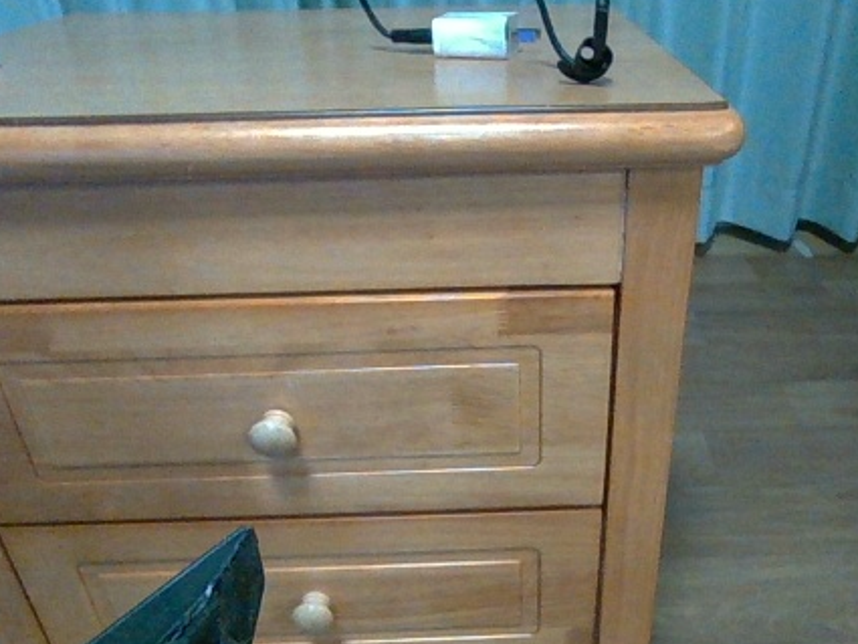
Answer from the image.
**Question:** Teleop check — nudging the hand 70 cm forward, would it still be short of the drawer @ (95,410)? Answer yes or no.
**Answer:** No

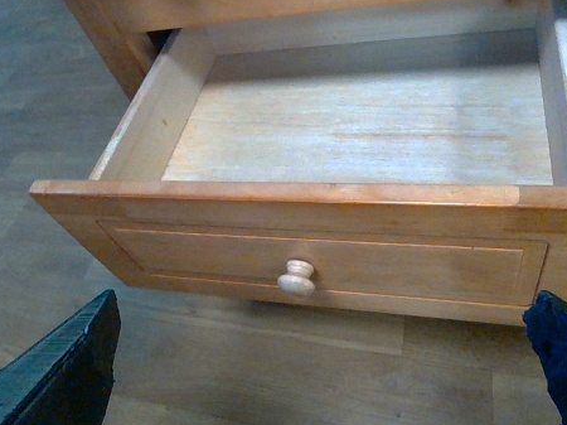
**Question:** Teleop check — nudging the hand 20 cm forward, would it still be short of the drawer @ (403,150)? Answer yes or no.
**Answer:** Yes

